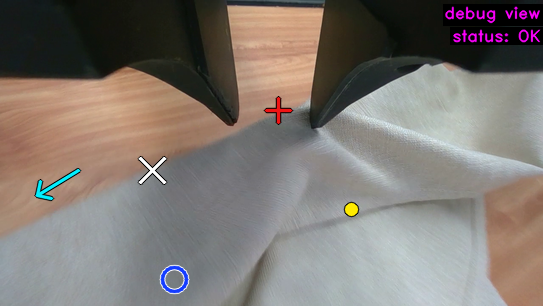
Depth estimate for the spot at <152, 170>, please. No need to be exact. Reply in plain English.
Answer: The distance from the camera to the spot at <152, 170> comes out to 151 mm.
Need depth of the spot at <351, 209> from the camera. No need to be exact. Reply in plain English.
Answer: From the viewpoint of this photo, the spot at <351, 209> is 176 mm away.
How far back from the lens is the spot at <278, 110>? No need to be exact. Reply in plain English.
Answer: The spot at <278, 110> sits 203 mm from the camera.
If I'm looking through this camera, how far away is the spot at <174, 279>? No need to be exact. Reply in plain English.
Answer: From the viewpoint of this photo, the spot at <174, 279> is 126 mm away.
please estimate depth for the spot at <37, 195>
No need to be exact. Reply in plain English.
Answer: The distance from the camera to the spot at <37, 195> is 129 mm.
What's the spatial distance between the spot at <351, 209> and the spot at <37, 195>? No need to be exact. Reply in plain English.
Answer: Measured point to point, the spot at <351, 209> and the spot at <37, 195> are 169 mm apart.
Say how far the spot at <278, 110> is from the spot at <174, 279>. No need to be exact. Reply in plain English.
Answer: The spot at <174, 279> lies at a distance from the spot at <278, 110> of about 128 mm.
